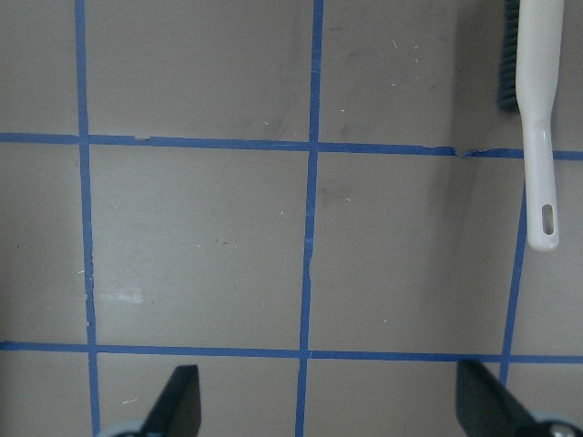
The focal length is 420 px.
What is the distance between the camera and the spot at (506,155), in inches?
17.9 in

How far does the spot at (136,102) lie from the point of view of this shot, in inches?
17.3 in

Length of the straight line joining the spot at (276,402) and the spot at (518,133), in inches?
16.1 in

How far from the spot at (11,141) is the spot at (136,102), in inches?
5.5 in

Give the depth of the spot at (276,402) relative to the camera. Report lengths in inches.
19.8 in

